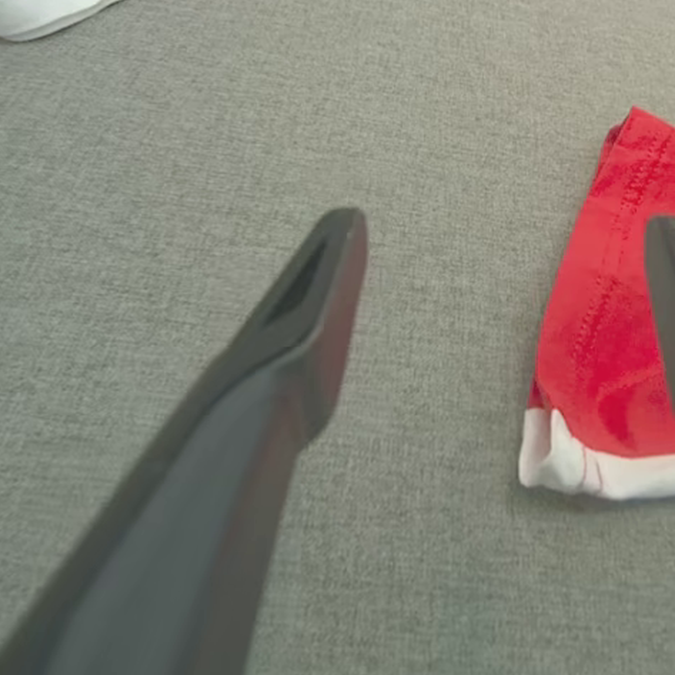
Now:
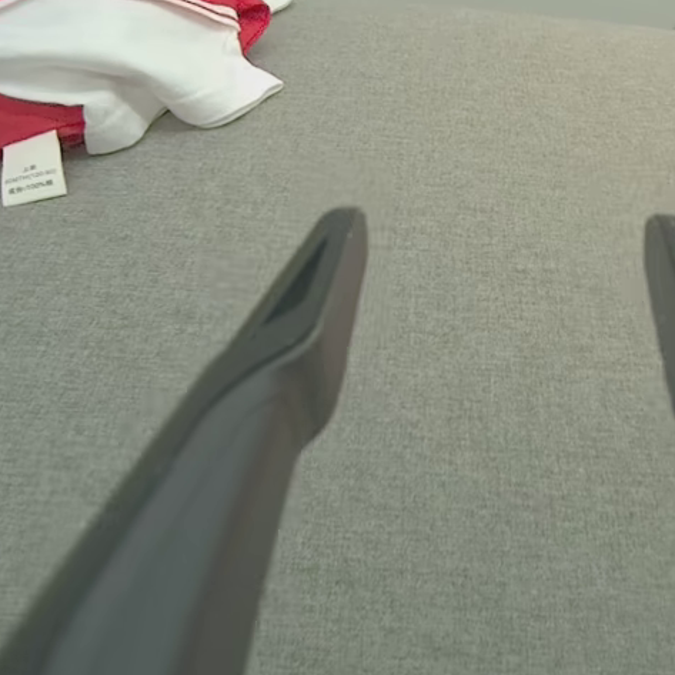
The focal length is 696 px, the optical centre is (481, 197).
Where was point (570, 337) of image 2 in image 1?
[473, 396]
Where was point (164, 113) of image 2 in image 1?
out of view
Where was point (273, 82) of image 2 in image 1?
out of view
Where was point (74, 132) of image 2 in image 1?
out of view
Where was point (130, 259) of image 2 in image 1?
out of view
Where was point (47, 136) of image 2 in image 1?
out of view
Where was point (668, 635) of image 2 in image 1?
out of view
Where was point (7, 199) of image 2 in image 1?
out of view
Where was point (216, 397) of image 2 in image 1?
on the gripper
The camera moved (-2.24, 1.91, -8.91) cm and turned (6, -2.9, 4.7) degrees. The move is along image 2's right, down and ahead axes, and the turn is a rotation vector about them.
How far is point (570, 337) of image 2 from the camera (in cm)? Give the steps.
Match in image 1: (473, 396)
Lens distortion: small
With the camera's turn undone = (473, 396) rotated by (-6, 2.9, -4.7) degrees = (529, 476)
Shift in y = 476 - 337 = 139 px
Pixels from centre = 476 - 197 = 279 px
Depth = (focal length * move down - pixels from centre * move ahead) / shift = (696 * 1.91 - 279 * (-8.91)) / 139 = (1329.36 - (-2485.89)) / 139 = 3815.25 / 139 = 27.4 cm
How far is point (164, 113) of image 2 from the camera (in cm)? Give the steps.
Match in image 1: out of view, so can't triangulate
Estimated depth ≈ 36.5 cm
